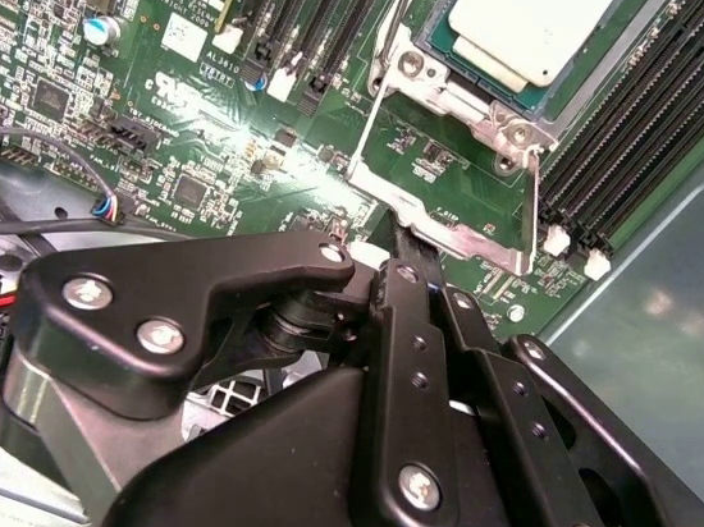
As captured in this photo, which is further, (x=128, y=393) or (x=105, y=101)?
(x=105, y=101)

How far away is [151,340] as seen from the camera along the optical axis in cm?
6.9

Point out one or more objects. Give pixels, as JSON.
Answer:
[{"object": "silver cpu cover", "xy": [469, 242]}]

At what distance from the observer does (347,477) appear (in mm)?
68

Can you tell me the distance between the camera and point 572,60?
0.168 meters

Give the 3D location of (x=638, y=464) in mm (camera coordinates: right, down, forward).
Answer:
(55, 38, 94)

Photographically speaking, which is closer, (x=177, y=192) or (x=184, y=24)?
(x=184, y=24)

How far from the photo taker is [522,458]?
0.077 m

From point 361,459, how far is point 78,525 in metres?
0.164

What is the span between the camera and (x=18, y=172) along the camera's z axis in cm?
22.0

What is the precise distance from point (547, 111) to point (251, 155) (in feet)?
0.360

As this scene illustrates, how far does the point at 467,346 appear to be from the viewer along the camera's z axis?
10.8cm

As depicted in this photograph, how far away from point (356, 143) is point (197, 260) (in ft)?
0.373

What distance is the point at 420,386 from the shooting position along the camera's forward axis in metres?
0.084

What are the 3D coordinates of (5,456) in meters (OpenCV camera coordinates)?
(-0.118, 0.066, 0.173)

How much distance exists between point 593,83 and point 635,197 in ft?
0.156

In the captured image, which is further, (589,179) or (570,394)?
(589,179)

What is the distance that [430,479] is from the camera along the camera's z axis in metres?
0.065
